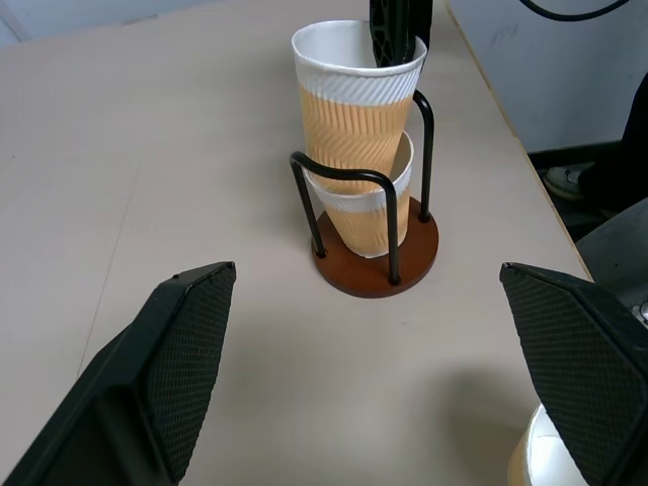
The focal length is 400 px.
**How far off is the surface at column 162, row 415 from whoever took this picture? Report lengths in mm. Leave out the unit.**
64

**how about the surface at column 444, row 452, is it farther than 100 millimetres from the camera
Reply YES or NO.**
YES

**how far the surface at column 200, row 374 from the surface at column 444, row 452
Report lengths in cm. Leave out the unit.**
20.4

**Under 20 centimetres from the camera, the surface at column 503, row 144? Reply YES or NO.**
NO

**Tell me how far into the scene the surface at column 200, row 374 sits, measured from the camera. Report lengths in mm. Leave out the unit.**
79

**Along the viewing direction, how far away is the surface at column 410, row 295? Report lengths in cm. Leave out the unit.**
29.4

